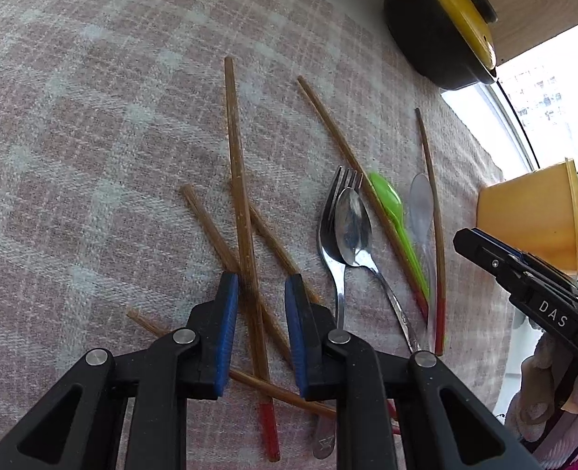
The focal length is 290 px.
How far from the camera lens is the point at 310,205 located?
16.0 cm

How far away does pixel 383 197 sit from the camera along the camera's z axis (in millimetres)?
187

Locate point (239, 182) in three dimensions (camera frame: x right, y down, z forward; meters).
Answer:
(-0.024, -0.025, 0.136)

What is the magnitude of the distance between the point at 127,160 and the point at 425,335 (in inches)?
9.70

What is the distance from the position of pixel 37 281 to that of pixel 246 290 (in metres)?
0.096

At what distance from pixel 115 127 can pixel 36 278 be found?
76 millimetres

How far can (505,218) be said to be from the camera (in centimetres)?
25.8

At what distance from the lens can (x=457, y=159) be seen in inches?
10.87

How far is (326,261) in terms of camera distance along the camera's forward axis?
0.527ft

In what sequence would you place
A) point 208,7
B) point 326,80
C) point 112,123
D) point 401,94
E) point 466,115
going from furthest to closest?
point 466,115
point 401,94
point 326,80
point 208,7
point 112,123

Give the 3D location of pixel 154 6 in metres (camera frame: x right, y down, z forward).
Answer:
(-0.075, -0.132, 0.115)

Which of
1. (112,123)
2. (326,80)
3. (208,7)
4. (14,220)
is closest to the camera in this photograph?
(14,220)

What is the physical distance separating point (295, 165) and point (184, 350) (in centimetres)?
11.5

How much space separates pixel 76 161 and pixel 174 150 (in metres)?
0.046

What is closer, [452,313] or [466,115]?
[452,313]

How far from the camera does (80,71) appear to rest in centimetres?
9.5

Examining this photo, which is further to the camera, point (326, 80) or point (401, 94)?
point (401, 94)

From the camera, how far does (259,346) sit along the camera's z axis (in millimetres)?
133

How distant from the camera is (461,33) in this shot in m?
0.190

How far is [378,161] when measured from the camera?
0.196 meters

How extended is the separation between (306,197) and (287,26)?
125 mm

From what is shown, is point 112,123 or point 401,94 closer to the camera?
point 112,123

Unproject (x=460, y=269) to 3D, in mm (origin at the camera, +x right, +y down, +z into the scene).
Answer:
(178, 38, 258)
